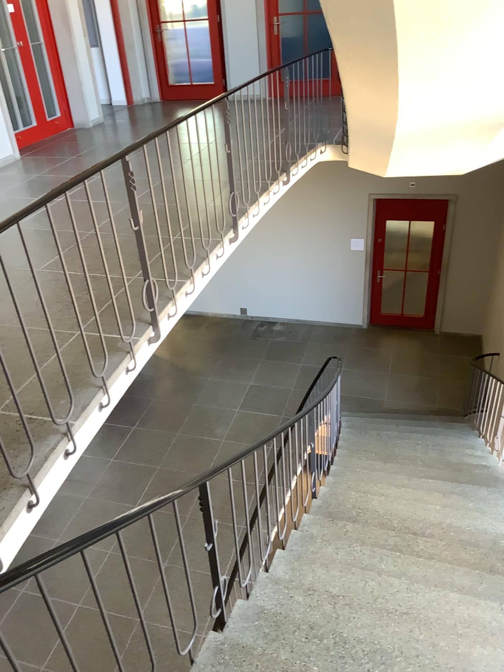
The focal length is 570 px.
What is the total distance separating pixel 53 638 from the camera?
1518 mm

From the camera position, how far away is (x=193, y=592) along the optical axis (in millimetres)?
2268

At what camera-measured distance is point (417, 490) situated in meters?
4.66

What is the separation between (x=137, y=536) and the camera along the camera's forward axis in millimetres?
1817

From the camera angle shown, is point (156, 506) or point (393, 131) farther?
point (393, 131)

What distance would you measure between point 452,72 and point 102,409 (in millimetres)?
2554

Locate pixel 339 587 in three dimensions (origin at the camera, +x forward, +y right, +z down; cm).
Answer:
(307, 47, 134)

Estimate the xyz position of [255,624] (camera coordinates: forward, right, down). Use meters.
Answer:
(2.59, 0.02, 1.30)

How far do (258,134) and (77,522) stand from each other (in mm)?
3402

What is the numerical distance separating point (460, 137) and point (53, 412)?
11.3 feet

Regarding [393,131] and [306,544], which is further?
[393,131]

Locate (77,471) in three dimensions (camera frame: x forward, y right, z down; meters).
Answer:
(2.52, -0.76, 0.59)

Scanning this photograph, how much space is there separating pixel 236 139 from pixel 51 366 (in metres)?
2.57

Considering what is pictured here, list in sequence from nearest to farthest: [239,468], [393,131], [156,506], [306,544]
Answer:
[156,506]
[239,468]
[306,544]
[393,131]

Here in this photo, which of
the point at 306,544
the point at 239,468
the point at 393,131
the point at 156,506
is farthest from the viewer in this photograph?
the point at 393,131

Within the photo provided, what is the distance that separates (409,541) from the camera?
12.2 feet

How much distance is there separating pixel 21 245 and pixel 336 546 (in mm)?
2563

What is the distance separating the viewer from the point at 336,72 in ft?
11.4

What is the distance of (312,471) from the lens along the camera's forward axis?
13.7 feet

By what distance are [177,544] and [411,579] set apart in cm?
174

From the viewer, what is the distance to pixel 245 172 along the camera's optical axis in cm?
450

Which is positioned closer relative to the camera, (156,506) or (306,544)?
(156,506)

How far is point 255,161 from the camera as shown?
181 inches
